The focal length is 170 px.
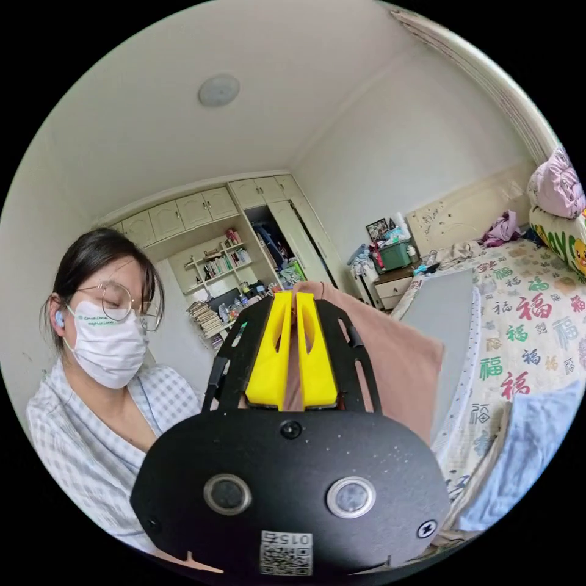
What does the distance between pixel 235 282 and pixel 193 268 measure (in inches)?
27.15

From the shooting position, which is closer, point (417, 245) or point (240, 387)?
point (240, 387)

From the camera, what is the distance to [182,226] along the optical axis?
1811 mm

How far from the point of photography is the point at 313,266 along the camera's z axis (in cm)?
257.8

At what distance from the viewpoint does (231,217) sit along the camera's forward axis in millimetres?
2169

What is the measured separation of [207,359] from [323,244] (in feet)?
8.187

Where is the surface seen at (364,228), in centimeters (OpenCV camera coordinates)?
(100.8, -99.2, 220.9)

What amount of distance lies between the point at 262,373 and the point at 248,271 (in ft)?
8.793

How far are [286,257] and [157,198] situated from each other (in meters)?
2.042

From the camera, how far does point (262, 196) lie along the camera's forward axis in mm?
2335

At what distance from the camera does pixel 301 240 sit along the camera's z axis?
255.6 centimetres

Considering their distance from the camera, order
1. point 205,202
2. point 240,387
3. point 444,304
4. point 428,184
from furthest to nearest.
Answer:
point 205,202 > point 428,184 > point 444,304 > point 240,387

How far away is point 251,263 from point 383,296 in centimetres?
192.1

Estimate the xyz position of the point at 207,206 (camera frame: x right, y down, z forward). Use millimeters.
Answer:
(-1199, -1269, 1986)

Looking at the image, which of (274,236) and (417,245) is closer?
(417,245)

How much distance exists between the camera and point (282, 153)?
6.961ft

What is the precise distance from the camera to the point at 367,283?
2070 millimetres

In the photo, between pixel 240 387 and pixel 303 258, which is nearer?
pixel 240 387

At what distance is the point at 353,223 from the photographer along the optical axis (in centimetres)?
232.0

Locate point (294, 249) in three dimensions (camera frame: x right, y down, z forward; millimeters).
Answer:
(5, -723, 2476)

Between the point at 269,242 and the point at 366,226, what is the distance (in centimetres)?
141.3

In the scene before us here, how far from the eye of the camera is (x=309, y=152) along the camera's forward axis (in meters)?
2.235

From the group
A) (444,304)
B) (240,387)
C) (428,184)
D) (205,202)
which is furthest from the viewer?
(205,202)
